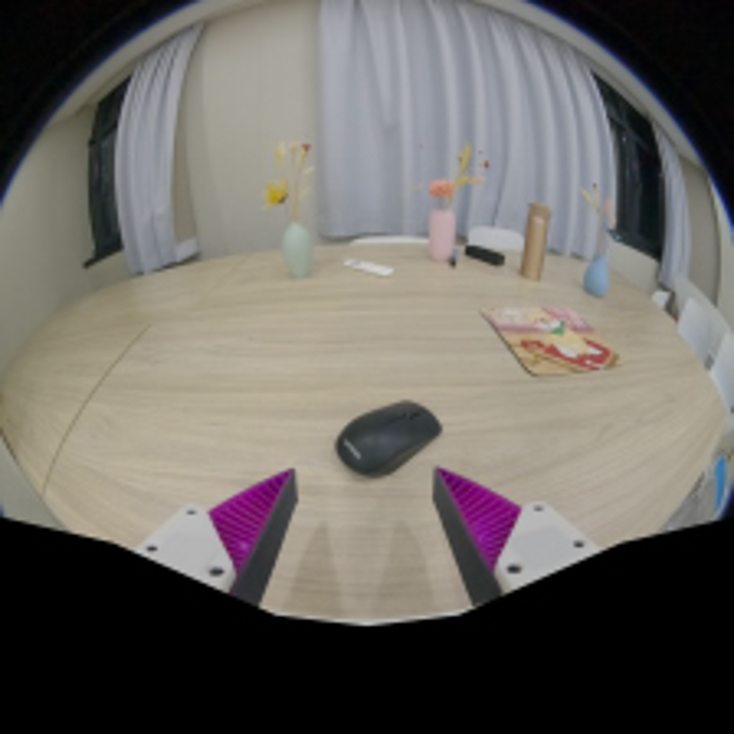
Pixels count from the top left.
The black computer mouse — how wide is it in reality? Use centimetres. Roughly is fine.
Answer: about 6 centimetres
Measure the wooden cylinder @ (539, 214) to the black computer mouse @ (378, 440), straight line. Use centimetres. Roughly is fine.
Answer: about 69 centimetres
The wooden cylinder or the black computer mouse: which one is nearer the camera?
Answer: the black computer mouse
